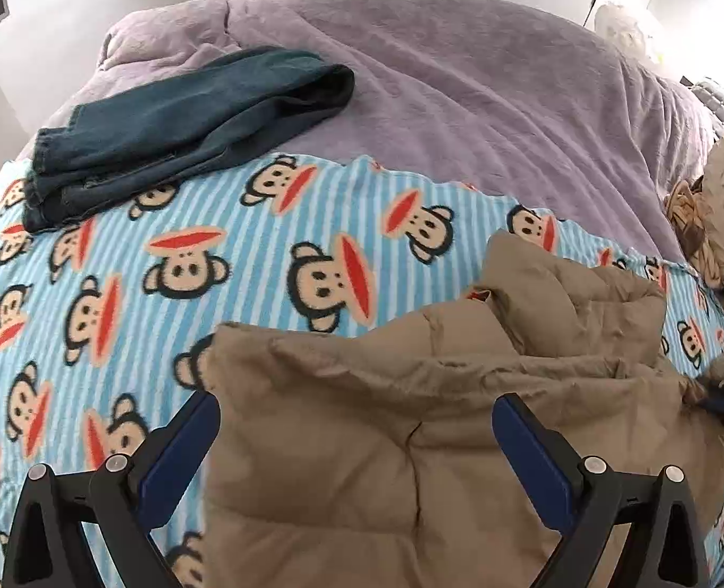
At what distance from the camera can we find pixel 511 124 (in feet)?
1.48

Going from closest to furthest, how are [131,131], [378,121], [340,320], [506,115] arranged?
[340,320], [131,131], [378,121], [506,115]

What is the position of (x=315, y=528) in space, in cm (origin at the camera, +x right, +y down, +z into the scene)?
(-2.5, 13.0, 14.6)

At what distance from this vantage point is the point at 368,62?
44.8 cm

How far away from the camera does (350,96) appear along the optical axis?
0.38 meters

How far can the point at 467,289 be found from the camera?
281 mm

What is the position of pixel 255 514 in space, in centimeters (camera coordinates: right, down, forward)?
(-5.8, 12.2, 14.4)

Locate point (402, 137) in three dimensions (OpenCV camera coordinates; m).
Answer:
(0.052, -0.200, 0.380)

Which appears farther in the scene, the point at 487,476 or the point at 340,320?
the point at 340,320

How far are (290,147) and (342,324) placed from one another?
22.6cm

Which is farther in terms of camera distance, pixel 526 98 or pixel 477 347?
pixel 526 98

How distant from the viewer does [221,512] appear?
0.14 metres

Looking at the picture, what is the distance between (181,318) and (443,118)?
0.43 metres

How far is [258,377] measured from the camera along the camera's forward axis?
0.16 metres

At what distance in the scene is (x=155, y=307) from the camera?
0.22m

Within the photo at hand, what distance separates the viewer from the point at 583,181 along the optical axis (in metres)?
0.43

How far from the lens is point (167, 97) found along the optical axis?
0.32 metres

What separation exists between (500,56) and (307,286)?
1.991 ft

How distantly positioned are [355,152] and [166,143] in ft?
0.72

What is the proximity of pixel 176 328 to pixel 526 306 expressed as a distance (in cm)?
26.7

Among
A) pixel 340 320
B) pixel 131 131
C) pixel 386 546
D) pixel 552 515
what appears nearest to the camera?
pixel 552 515

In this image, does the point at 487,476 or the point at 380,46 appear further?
the point at 380,46

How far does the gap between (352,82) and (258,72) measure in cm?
13.0
